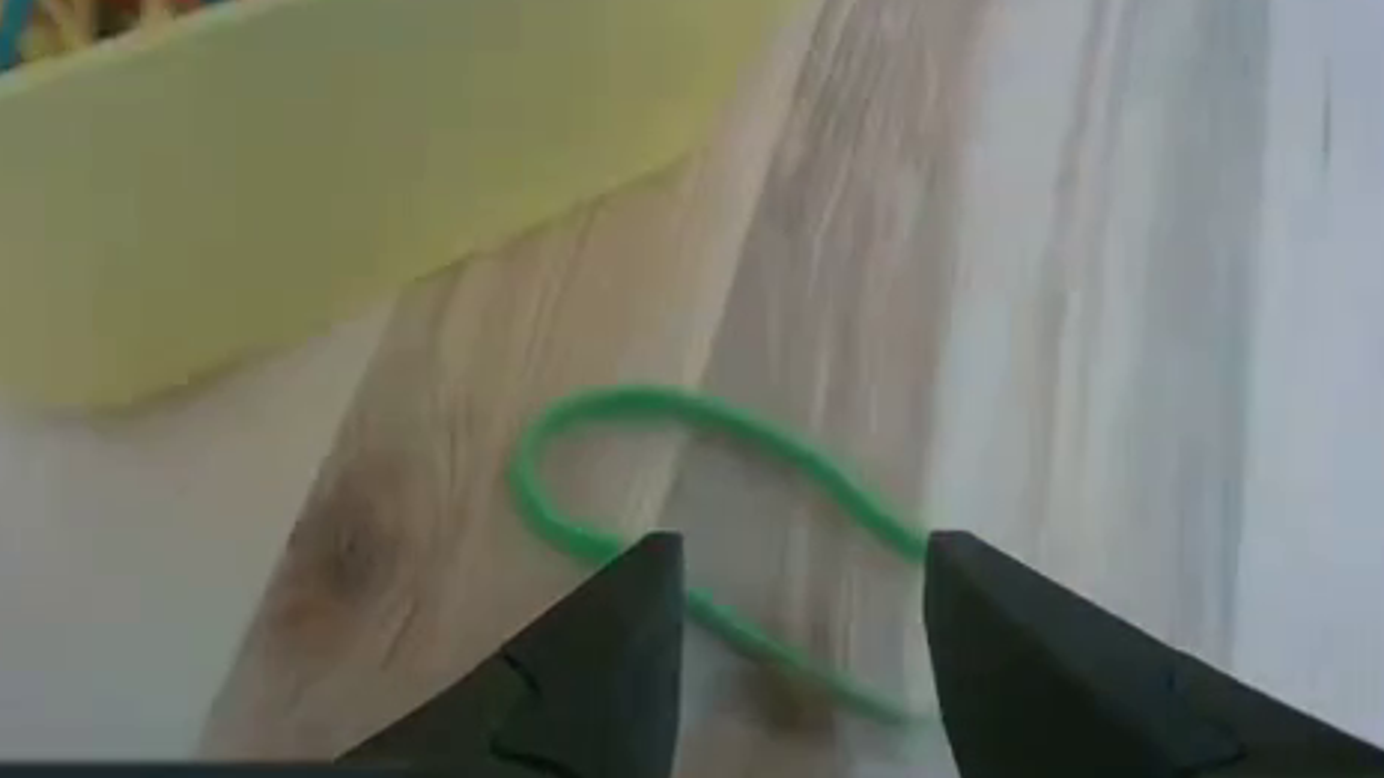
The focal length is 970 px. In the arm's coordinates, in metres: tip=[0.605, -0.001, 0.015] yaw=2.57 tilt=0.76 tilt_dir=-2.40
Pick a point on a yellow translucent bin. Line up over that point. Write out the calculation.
Yellow translucent bin: at (120, 216)
Where the gripper would land: (754, 603)
Error right in the image ≈ -0.069 m
Error up in the image ≈ 0.022 m
Image right, in the arm's axes = (cos(yaw), sin(yaw)) = (cos(2.57), sin(2.57)) = (-0.841, 0.541)
Image up, in the arm's axes = (-sin(yaw), cos(yaw)) = (-0.541, -0.841)
Move = error right × image right + error up × image up = -0.069 × (-0.841, 0.541) + 0.022 × (-0.541, -0.841) = (0.046, -0.056) m
Target = tip + move = (0.605, -0.001) + (0.046, -0.056) = (0.651, -0.057) m
Distance to move = √(0.046² + (-0.056)²) = 0.072 m
Lined up before the move (within 0.02 m)? 0.072 ≥ 0.02, so no
